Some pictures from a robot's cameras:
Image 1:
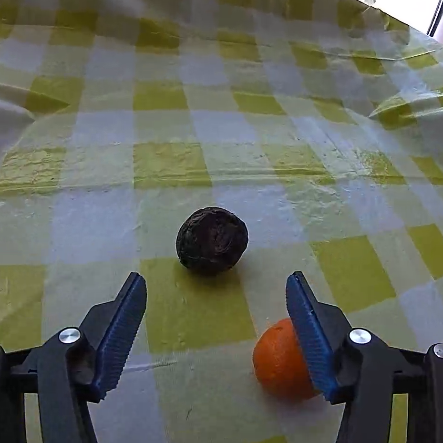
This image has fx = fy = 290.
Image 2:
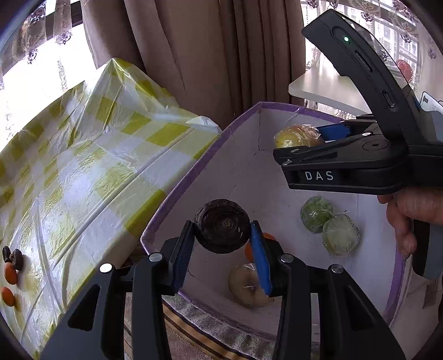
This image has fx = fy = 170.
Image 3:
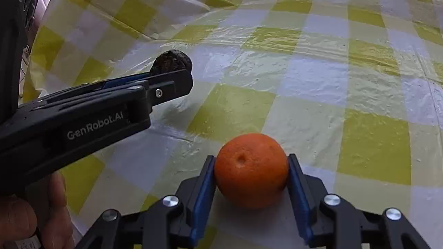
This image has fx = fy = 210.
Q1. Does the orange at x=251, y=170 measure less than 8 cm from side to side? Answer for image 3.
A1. yes

